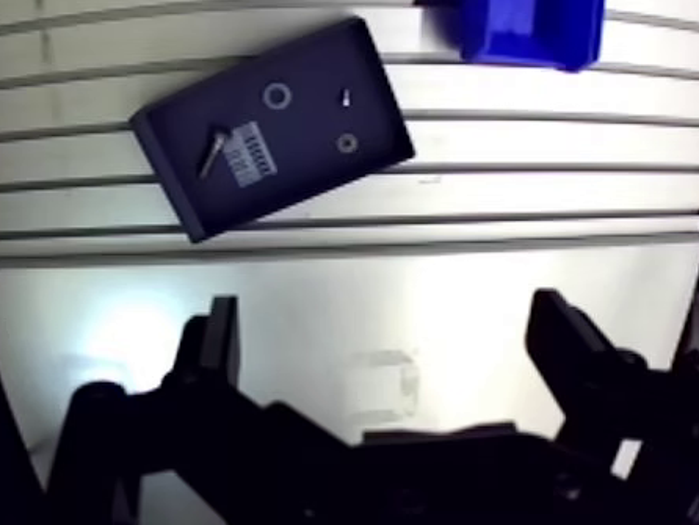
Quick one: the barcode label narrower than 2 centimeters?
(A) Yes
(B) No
(B)
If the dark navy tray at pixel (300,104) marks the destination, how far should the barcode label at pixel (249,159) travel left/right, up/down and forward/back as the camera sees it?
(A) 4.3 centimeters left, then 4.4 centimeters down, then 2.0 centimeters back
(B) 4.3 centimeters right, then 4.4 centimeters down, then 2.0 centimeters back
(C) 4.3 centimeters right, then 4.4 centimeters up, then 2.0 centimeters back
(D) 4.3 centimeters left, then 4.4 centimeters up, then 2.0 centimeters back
(C)
